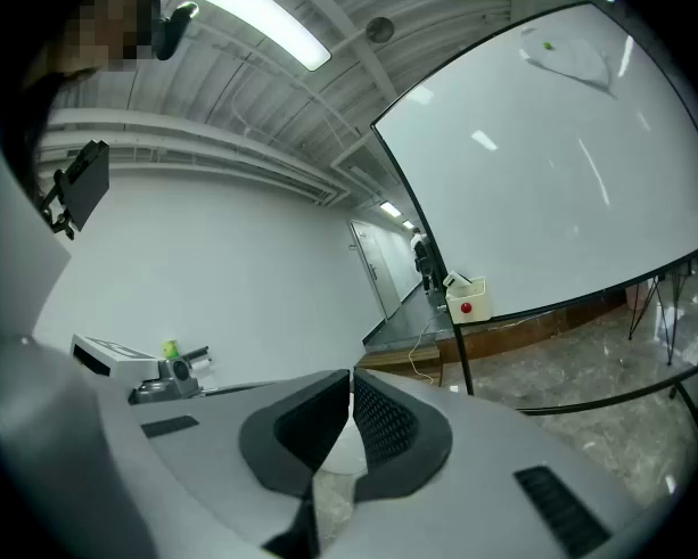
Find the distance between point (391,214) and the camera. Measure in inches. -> The distance from the camera to point (391,214) is 173.0 in.
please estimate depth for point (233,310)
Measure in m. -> The distance from the camera to point (233,310) is 1.162 m.
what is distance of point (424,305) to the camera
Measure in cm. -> Looking through the camera, point (424,305) is about 305.2 cm away.
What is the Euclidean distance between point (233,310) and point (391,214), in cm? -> Straight-line distance, point (233,310) to point (391,214): 428.2 cm.
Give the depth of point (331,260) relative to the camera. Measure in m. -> From the viewpoint of this photo, point (331,260) is 2.370 m away.
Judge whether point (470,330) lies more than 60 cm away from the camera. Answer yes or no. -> yes
